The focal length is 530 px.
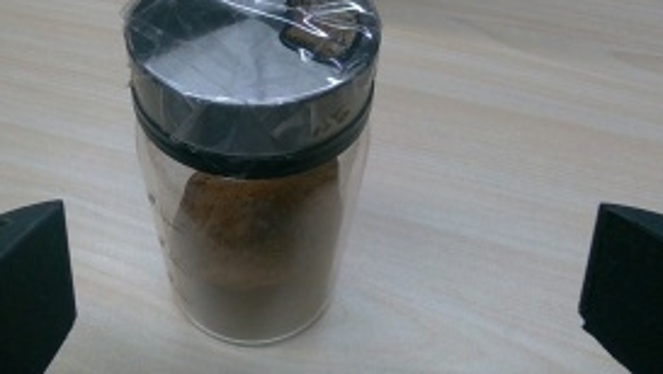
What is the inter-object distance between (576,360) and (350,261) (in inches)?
2.71

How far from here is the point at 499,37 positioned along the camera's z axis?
0.838 ft

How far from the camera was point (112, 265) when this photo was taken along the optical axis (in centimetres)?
15.9

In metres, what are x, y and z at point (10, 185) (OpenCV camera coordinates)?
(-0.112, 0.000, 0.173)

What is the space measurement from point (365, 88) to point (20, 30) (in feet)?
0.69

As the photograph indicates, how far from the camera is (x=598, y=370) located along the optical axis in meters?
0.15

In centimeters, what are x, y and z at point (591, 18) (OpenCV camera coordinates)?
(12.7, -8.4, 27.3)

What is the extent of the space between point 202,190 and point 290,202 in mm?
16

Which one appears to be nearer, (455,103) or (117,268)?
(117,268)

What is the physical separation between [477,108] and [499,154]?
0.03 metres

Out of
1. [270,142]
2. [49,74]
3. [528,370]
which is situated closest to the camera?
[270,142]

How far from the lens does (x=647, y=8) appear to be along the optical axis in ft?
0.93

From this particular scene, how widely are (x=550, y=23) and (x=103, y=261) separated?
0.23 m

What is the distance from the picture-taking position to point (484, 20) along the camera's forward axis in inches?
10.38

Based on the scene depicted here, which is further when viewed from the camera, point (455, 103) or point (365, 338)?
point (455, 103)

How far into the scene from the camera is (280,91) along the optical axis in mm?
81

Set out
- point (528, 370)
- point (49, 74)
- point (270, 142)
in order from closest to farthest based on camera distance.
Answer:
point (270, 142)
point (528, 370)
point (49, 74)

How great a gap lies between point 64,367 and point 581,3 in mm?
285

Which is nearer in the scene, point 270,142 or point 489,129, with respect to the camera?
point 270,142

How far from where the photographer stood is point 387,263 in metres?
0.17

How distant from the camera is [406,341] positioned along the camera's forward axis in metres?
0.15

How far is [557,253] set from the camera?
17.9 centimetres

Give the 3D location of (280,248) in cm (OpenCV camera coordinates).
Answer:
(-1.1, 1.3, 11.1)
